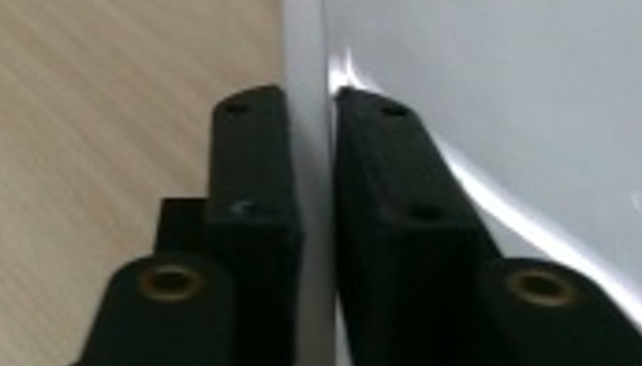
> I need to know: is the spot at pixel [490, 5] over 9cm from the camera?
Yes
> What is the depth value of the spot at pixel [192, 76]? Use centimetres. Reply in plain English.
The distance between the lens and the spot at pixel [192, 76] is 18.6cm.
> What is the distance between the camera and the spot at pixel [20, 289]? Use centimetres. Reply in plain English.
The spot at pixel [20, 289] sits 16.6cm from the camera.
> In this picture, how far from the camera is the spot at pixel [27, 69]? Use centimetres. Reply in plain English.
Measured from the camera, the spot at pixel [27, 69] is 18.1cm away.
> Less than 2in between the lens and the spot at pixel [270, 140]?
No
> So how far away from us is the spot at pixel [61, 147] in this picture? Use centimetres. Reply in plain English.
The depth of the spot at pixel [61, 147] is 17.6cm.
